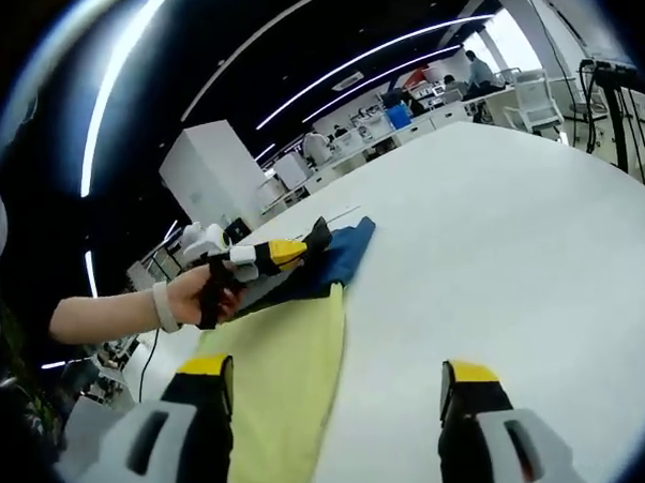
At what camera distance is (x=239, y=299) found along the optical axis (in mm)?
291

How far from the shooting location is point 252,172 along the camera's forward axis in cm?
335.7

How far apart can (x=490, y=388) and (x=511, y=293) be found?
89mm

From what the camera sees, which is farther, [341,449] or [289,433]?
[289,433]

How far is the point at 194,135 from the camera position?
2.626m

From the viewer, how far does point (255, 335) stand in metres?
0.284

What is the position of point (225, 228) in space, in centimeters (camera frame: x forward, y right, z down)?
(302.0, -138.5, -19.6)

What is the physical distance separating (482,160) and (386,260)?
0.283m

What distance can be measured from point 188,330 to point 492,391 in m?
0.685

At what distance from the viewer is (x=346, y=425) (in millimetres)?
110

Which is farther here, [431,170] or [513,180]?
[431,170]

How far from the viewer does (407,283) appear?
19.9 centimetres

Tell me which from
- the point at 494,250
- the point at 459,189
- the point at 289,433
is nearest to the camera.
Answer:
the point at 289,433

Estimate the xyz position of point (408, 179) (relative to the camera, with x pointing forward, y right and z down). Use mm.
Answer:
(457, 187, -138)

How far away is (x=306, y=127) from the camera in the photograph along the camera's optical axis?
610.5 centimetres

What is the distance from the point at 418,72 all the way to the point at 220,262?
6.545 meters

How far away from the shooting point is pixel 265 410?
0.156m

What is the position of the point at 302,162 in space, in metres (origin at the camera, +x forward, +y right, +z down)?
(2.647, -0.248, -0.973)

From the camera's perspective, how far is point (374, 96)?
17.439 ft

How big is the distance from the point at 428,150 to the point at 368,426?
689mm

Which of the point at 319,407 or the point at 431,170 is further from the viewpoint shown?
the point at 431,170

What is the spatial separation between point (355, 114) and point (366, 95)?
0.668 metres

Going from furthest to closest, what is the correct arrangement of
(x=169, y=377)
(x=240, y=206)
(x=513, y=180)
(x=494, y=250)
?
(x=240, y=206) > (x=169, y=377) > (x=513, y=180) > (x=494, y=250)
